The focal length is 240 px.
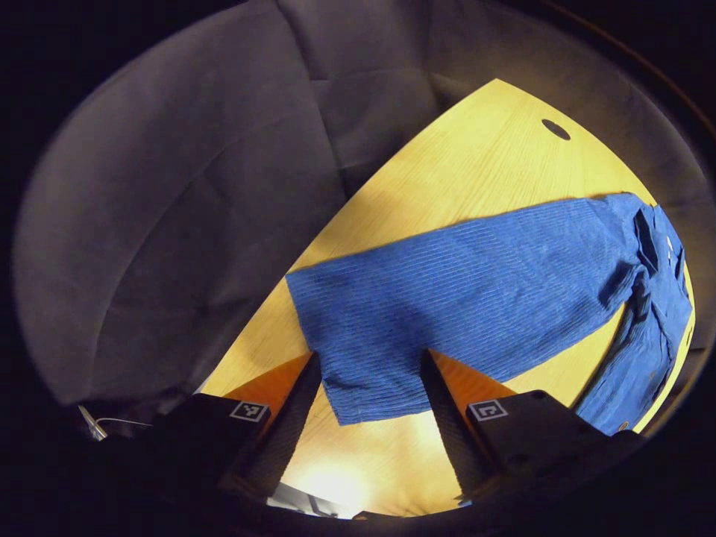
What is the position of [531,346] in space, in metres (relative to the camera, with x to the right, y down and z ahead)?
(0.147, 0.075, 0.154)

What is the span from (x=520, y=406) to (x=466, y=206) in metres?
0.190

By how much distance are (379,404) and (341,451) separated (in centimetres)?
7.1

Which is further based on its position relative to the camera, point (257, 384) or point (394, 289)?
point (394, 289)

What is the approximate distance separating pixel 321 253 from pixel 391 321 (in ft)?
0.276

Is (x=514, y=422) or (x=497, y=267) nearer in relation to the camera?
(x=514, y=422)

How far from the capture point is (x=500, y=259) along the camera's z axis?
0.590 ft

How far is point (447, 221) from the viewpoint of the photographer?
0.639 feet

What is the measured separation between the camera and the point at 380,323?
0.578ft

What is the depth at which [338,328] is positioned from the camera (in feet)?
0.579

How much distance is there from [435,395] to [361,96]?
545 mm

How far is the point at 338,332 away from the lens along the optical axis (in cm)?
17.6

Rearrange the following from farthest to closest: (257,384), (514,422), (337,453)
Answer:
1. (337,453)
2. (257,384)
3. (514,422)

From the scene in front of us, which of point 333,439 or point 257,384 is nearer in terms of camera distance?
point 257,384

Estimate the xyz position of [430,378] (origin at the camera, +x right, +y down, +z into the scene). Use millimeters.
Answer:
(44, 77, 127)

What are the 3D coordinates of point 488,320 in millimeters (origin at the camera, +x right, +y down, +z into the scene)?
(105, 47, 169)

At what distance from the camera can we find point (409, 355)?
166 mm

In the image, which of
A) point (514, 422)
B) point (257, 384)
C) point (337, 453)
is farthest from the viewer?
point (337, 453)

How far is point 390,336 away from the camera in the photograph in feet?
0.566

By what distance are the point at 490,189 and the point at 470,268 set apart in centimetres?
10.1

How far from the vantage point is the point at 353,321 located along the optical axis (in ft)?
0.583

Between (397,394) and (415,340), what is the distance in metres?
0.051

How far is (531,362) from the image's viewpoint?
0.487ft
